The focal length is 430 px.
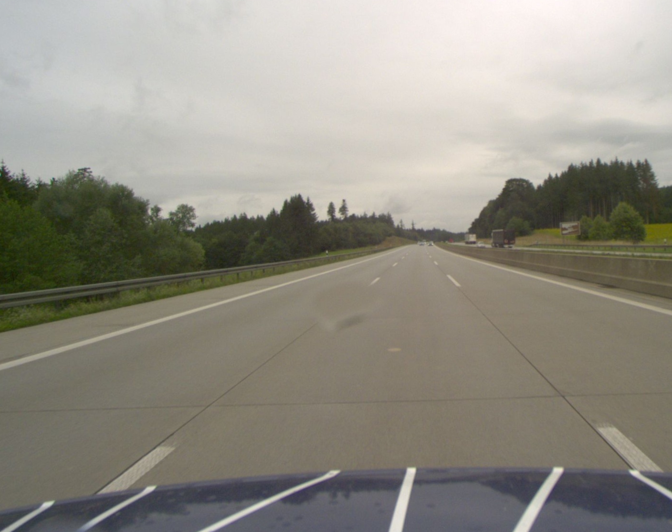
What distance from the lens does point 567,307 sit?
33.1 feet

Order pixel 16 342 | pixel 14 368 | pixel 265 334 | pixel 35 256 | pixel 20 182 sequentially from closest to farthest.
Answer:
pixel 14 368 < pixel 265 334 < pixel 16 342 < pixel 35 256 < pixel 20 182

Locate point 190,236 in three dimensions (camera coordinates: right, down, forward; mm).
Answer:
(-17130, -3722, 57734)

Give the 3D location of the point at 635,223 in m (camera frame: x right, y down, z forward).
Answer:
(50.41, -6.95, 64.79)

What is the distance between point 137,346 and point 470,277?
15250 millimetres

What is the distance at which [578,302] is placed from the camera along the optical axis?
10533mm

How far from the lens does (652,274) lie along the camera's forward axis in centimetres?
1061

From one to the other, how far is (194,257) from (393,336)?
49.3m

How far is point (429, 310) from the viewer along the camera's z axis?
35.6ft

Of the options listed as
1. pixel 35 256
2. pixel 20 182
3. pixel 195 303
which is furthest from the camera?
pixel 20 182

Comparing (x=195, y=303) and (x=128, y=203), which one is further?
(x=128, y=203)

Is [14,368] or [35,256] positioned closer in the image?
[14,368]

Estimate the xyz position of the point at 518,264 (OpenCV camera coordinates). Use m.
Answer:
(11.99, -0.07, 26.60)

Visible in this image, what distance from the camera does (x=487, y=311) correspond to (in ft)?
33.3

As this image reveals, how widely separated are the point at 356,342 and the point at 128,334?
5.26 m

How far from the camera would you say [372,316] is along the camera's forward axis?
34.4 feet

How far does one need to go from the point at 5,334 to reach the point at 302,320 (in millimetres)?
6265

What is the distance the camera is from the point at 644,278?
11077 mm

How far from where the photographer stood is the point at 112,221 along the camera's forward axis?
4493cm

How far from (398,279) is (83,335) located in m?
13.2

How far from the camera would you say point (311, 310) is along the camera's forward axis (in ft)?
39.8

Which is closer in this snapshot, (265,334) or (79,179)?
(265,334)

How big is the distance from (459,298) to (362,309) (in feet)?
10.5
